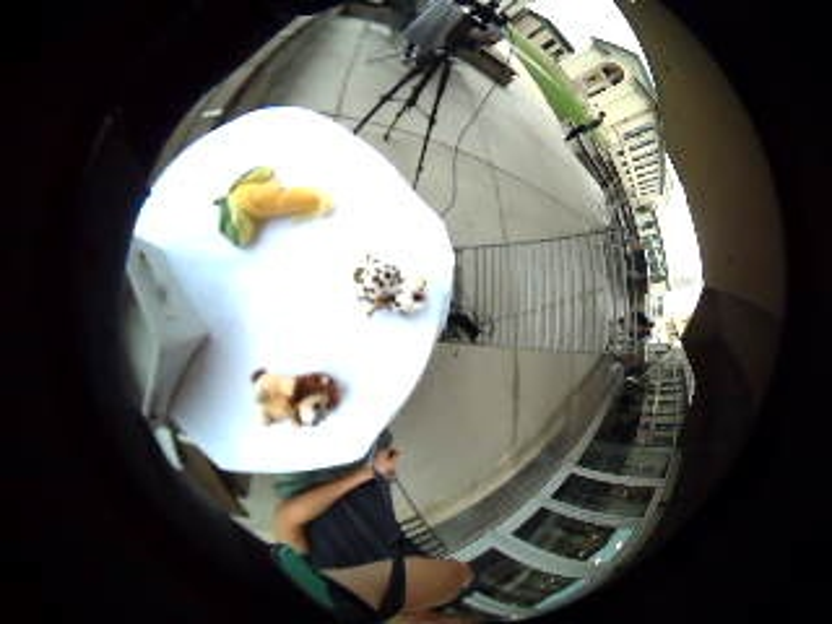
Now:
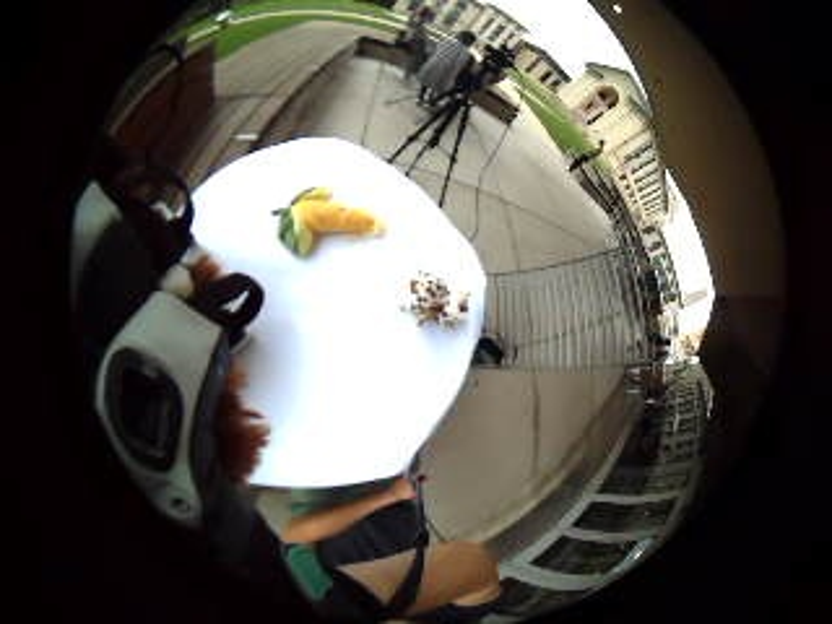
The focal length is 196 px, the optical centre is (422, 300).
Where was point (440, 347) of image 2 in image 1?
[396, 335]
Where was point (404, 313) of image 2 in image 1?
[354, 302]
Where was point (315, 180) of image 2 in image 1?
[264, 160]
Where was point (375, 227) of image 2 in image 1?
[322, 206]
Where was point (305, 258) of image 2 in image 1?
[246, 248]
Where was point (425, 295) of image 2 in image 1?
[371, 285]
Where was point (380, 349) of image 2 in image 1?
[330, 342]
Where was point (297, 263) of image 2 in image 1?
[238, 254]
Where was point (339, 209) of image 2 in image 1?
[278, 190]
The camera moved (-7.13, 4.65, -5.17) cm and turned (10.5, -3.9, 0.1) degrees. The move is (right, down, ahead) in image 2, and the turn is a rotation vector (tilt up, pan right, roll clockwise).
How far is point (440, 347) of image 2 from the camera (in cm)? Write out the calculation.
Match in image 1: (396, 335)
Lens distortion: small
With the camera's turn undone = (396, 335) rotated by (-10.5, 3.9, -0.1) degrees = (409, 373)
Disparity in x = 409 - 440 = -31 px
Pixels from centre = 409 - 422 = -13 px
Depth = (focal length · move right - pixels from centre · move ahead) / disparity = (196 · (-7.13) - (-13) · (-5.17)) / (-31) = (-1397.48 - 67.21) / (-31) = -1464.69 / (-31) = 47.2 cm
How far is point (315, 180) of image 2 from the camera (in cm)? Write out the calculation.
Match in image 1: (264, 160)
Lens distortion: too large to triangulate
Depth by eye ≈ 41.2 cm
